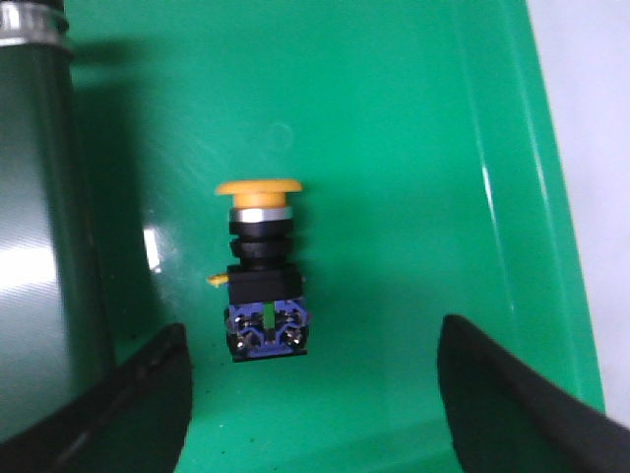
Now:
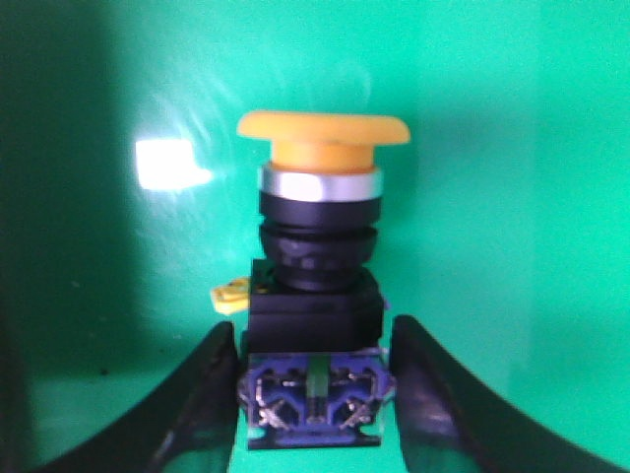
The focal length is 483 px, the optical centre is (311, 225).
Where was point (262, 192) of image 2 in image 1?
[230, 222]
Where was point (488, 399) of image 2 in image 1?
on the gripper
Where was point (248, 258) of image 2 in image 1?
[224, 268]
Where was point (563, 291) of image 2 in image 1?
[409, 266]
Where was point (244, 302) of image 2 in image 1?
[226, 278]
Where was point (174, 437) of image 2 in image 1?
on the gripper
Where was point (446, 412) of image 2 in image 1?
on the gripper
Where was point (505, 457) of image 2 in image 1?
on the gripper
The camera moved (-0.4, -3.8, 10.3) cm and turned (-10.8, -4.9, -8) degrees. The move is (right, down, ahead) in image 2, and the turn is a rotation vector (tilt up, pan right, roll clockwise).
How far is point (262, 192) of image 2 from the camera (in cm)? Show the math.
Match in image 1: (230, 222)
Lens distortion: small
Without the rotation = (230, 222) rotated by (10.8, 4.9, 8) degrees = (278, 122)
Shift in y = 122 - 192 = -70 px
Pixels from centre = 122 - 225 = -103 px
Depth = (focal length × move down - pixels from centre × move ahead) / shift = (483 × (-3.8) - (-103) × 10.3) / (-70) = (-1835.4 - (-1060.9)) / (-70) = -774.5 / (-70) = 11.1 cm
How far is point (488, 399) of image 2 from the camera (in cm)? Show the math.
Match in image 1: it moves with the camera, so can't triangulate
Depth by eye ≈ 7.8 cm
